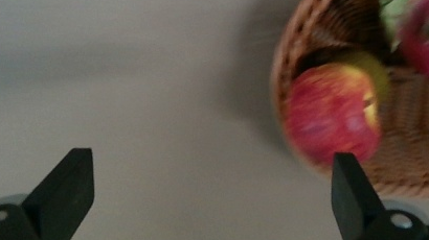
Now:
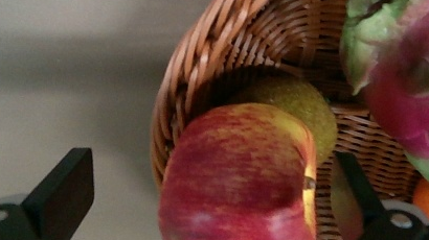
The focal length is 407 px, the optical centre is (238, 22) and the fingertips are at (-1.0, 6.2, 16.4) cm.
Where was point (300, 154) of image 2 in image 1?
[360, 84]
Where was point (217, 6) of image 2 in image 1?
[298, 11]
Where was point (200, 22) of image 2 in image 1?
[290, 22]
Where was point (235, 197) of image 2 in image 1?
[325, 108]
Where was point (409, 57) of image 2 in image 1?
[418, 22]
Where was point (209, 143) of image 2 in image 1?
[307, 85]
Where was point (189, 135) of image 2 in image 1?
[296, 84]
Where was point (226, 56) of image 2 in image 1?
[309, 42]
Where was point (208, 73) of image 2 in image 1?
[300, 52]
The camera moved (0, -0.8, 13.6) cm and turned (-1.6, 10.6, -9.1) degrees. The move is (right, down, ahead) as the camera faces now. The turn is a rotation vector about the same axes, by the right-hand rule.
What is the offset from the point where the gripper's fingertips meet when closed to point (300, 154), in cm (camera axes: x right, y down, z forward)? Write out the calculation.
Match in image 1: (360, 84)
Lens distortion: small
Corrected for the turn = (360, 84) rotated by (1.6, -10.6, 9.1) degrees = (271, 82)
Parallax in y = 82 − 154 = -72 px
Pixels from centre = 82 − 22 = 60 px
Depth = (focal length × move down − pixels from centre × move ahead) ÷ parallax = (407 × (-0.8) − 60 × 13.6) ÷ (-72) = (-325.6 − 816) ÷ (-72) = -1141.6 ÷ (-72) = 15.9 cm
Right of the camera = (x − centre x) × depth ÷ focal length = (300 − 238) × 15.9 ÷ 407 = 2.4 cm
Down from the camera = (y − centre y) × depth ÷ focal length = (154 − 22) × 15.9 ÷ 407 = 5.2 cm
From the fingertips = (right, down, depth) − fingertips = (2.4, 5.2, 15.9) − (-1.0, 6.2, 16.4) = (3.4, -1.0, -0.5) cm
Would closing now pinch that exact spot? maybe
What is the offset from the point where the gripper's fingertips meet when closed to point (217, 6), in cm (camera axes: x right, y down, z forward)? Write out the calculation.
Match in image 1: (298, 11)
Lens distortion: small
Corrected for the turn = (298, 11) rotated by (1.6, -10.6, 9.1) degrees = (224, 3)
Parallax in x = 224 − 217 = 7 px, too small to triangulate
Estimated depth ≈ 17.3 cm
Right of the camera = (x − centre x) × depth ÷ focal length = (217 − 238) × 17.3 ÷ 407 = -0.9 cm
Down from the camera = (y − centre y) × depth ÷ focal length = (6 − 22) × 17.3 ÷ 407 = -0.7 cm
From the fingertips = (right, down, depth) − fingertips = (-0.9, -0.7, 17.3) − (-1.0, 6.2, 16.4) = (0.1, -6.9, 0.9) cm
Would closing now pinch that exact spot? no
